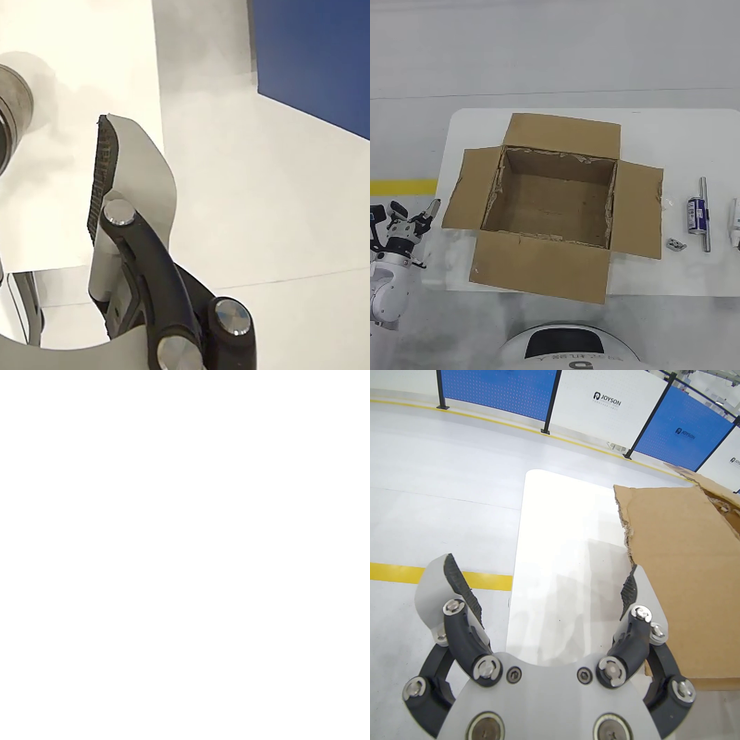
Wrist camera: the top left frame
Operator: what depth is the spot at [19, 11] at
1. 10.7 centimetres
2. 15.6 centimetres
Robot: 2
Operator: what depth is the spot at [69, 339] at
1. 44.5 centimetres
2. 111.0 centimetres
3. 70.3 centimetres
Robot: 2
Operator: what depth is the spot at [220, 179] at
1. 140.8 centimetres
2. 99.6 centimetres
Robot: 2
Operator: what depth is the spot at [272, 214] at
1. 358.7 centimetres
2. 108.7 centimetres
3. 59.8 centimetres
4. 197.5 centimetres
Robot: 2
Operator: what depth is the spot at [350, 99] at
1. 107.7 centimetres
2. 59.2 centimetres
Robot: 2
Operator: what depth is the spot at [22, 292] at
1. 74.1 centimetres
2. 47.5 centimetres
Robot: 1
